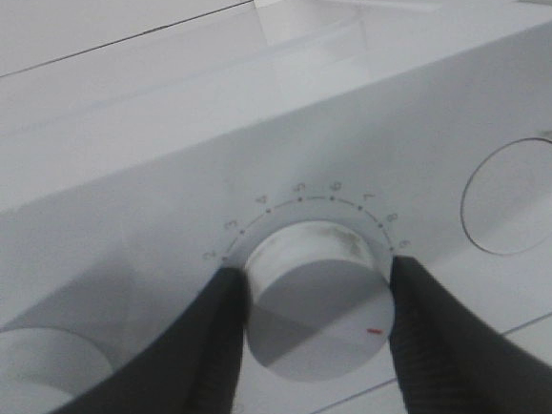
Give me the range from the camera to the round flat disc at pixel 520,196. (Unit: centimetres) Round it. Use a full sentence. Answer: The round flat disc at pixel 520,196 has a depth from the camera of 13 centimetres.
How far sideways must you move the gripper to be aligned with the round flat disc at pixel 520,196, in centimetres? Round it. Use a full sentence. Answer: Relative to the jaws, the side-to-side position of the round flat disc at pixel 520,196 is 6 centimetres right.
